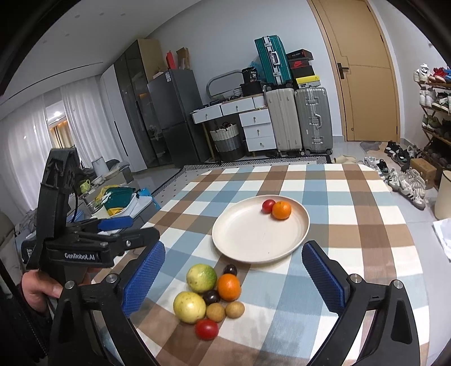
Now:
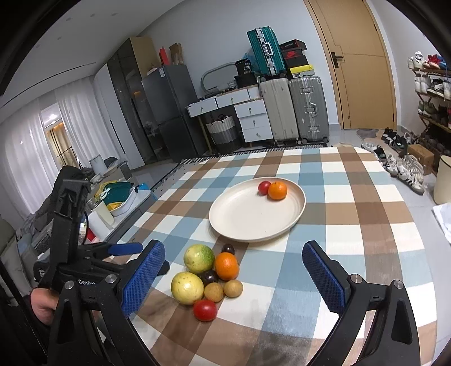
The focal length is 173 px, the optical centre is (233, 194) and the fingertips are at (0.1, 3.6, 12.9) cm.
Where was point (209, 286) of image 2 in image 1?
[211, 307]
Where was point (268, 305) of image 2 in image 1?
[268, 326]
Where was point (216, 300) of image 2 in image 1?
[217, 320]
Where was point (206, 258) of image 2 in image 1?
[209, 279]
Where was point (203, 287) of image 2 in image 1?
[205, 307]
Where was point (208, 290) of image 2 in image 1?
[210, 310]
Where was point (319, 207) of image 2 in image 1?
[322, 229]
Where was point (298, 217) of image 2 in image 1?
[302, 240]
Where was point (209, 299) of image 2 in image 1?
[210, 319]
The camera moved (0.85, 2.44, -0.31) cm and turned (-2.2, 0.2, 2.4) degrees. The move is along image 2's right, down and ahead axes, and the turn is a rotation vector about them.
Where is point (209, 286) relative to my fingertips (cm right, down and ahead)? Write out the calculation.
Match in image 1: (211, 307)
Lens distortion: too large to triangulate
Depth by eye: about 21.7 cm
Right of the camera: about -3.4 cm
Down from the camera: about 12.9 cm
From the fingertips = (right, down, depth) - fingertips = (-3.4, 12.9, 21.7) - (0.1, 3.6, 12.9) = (-3.5, 9.3, 8.8) cm
Between the fingers? no
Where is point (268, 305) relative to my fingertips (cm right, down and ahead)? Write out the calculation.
Match in image 1: (268, 326)
Lens distortion: too large to triangulate
Depth by eye: about 19.3 cm
Right of the camera: about 4.6 cm
Down from the camera: about 14.7 cm
From the fingertips = (right, down, depth) - fingertips = (4.6, 14.7, 19.3) - (0.1, 3.6, 12.9) = (4.5, 11.1, 6.4) cm
Between the fingers? no
